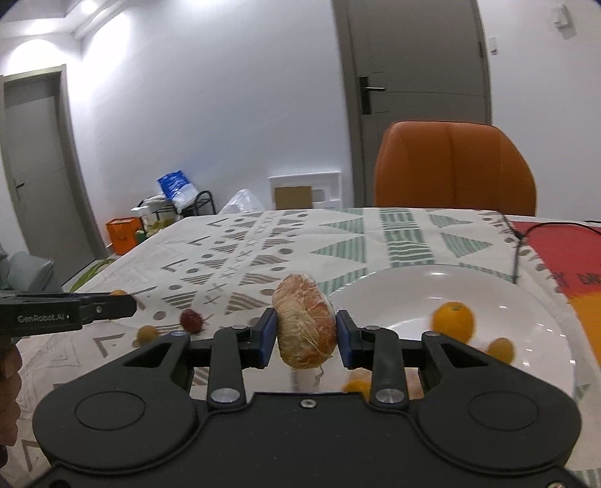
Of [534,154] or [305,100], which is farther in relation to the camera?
[305,100]

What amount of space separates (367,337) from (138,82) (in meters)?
2.367

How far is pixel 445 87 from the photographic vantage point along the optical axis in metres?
1.263

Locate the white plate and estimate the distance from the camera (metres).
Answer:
[394, 297], 0.237 metres

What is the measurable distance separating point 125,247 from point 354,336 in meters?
2.662

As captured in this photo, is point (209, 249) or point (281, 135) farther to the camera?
point (281, 135)

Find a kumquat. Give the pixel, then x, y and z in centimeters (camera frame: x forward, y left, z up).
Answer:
(453, 321), at (18.5, -10.8, -5.5)

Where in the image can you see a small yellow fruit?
(147, 334)

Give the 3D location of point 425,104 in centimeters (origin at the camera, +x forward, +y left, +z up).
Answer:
(134.2, -66.0, 81.2)

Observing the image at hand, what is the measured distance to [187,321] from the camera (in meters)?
0.251

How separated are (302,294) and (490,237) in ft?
1.139

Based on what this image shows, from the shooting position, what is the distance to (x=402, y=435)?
0.043 metres

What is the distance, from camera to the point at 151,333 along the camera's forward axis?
0.759 ft

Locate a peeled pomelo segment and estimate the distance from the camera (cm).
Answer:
[305,321], 11.8 cm

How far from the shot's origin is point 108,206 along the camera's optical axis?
85.57 inches

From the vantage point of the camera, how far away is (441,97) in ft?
4.259

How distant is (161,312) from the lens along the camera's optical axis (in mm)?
291

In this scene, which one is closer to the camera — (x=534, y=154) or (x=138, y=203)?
(x=534, y=154)

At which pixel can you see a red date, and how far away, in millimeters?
(192, 320), 252 millimeters

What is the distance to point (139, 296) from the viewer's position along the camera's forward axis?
31.2cm

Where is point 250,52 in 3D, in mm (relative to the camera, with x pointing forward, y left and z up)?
(1391, 358, 1205)

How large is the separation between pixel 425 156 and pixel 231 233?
0.515m
